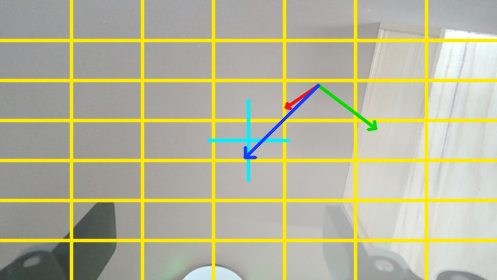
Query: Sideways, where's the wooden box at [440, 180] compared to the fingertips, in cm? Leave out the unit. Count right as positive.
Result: 26.4
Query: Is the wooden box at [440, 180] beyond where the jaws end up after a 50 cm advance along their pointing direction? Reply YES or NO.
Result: NO
